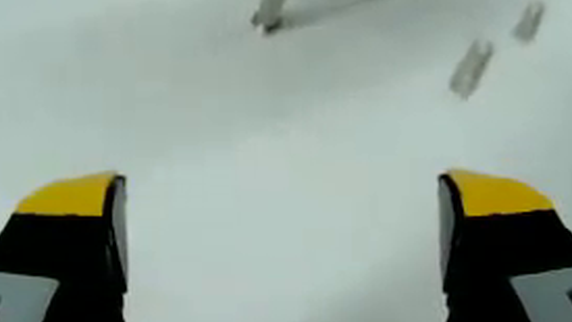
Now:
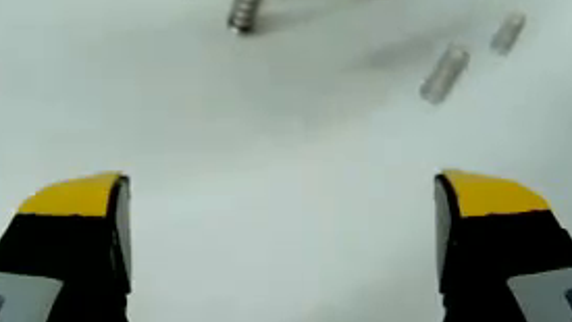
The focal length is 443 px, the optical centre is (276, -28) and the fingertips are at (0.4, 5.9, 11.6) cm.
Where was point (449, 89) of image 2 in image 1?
[477, 81]
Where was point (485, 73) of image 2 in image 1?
[509, 63]
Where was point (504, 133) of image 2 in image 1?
[528, 125]
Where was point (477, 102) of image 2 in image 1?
[503, 94]
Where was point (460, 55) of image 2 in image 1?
[486, 46]
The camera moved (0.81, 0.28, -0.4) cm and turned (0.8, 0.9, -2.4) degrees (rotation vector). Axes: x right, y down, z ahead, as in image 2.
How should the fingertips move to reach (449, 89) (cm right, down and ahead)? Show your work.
In image 1: (477, 81)
Lens distortion: too large to triangulate
Estimated depth ≈ 25.4 cm
Right of the camera ≈ 10.8 cm
Down from the camera ≈ 7.3 cm
Offset = (right, down, depth) - fingertips = (10.8, 7.3, 25.4) - (0.4, 5.9, 11.6) = (10.4, 1.4, 13.8) cm
Between the fingers? no
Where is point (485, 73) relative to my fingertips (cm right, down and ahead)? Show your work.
In image 1: (509, 63)
Lens distortion: too large to triangulate
Estimated depth ≈ 28.4 cm
Right of the camera ≈ 14.9 cm
Down from the camera ≈ 7.2 cm
Offset = (right, down, depth) - fingertips = (14.9, 7.2, 28.4) - (0.4, 5.9, 11.6) = (14.5, 1.3, 16.8) cm
Between the fingers? no
